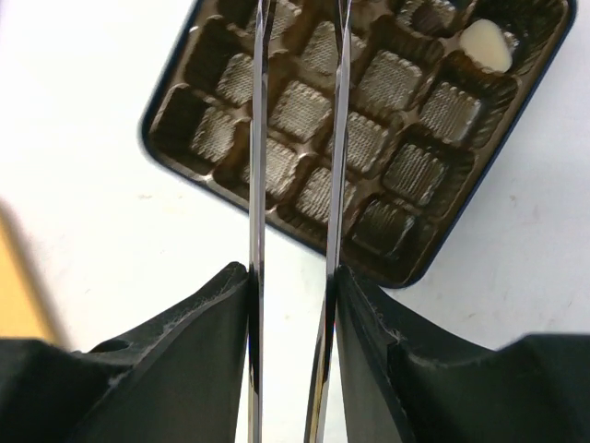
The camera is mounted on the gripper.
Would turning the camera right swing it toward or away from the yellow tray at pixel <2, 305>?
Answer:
away from
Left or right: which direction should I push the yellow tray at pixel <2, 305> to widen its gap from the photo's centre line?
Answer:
left
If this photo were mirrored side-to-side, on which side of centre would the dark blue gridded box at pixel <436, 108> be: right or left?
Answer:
left
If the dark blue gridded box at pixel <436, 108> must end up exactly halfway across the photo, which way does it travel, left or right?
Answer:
left
